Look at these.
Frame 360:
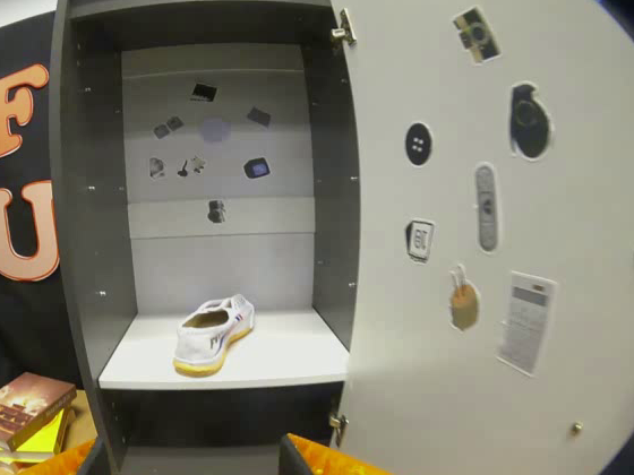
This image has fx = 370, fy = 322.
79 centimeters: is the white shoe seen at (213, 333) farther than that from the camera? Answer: Nope.
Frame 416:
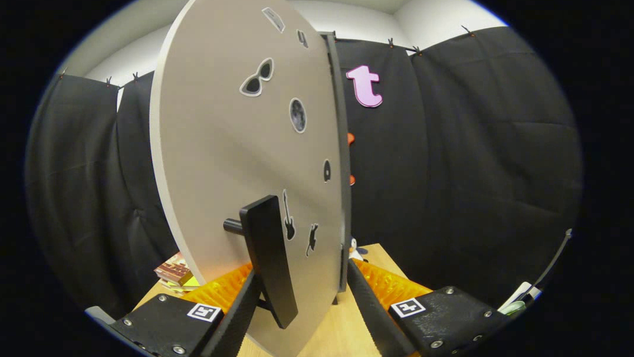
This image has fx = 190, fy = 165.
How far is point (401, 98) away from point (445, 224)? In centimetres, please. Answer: 82.5 centimeters.
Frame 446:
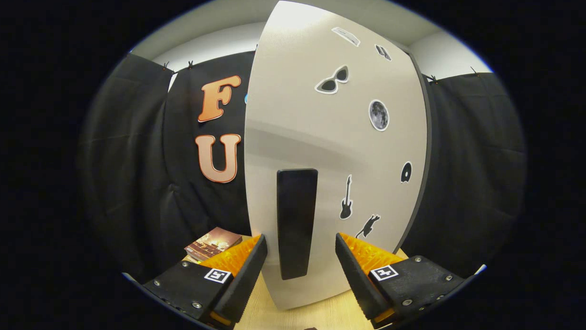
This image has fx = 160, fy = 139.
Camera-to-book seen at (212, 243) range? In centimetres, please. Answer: 51.9 centimeters.
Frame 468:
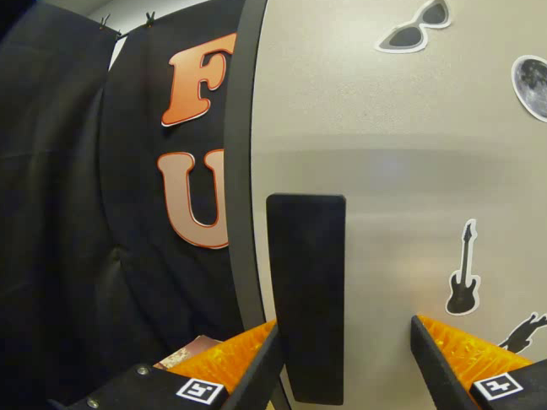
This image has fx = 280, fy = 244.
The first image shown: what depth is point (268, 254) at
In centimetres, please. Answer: 69.6 centimeters.
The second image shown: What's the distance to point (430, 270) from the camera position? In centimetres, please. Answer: 92.0 centimeters.
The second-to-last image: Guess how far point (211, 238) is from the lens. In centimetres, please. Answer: 54.8 centimeters.
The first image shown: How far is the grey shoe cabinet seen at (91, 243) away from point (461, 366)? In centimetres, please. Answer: 42.4 centimeters.
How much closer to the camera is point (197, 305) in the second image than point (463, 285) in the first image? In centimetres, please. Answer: 21.2 centimeters.
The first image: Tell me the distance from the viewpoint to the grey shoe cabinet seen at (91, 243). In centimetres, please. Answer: 38.9 centimeters.
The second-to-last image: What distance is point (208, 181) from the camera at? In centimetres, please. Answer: 75.9 centimeters.
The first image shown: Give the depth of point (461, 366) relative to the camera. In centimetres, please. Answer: 26.2 centimeters.
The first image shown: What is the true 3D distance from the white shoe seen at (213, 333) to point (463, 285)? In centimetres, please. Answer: 32.0 centimeters.
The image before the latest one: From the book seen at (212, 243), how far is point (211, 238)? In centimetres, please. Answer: 3.5 centimeters.
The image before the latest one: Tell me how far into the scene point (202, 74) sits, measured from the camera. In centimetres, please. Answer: 65.1 centimeters.
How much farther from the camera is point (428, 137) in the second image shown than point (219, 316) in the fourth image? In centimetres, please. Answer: 16.5 centimeters.
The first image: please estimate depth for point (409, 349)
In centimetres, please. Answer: 33.4 centimeters.
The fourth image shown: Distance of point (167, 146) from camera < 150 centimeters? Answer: Yep.
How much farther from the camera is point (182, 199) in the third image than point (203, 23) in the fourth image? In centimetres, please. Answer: 11.1 centimeters.
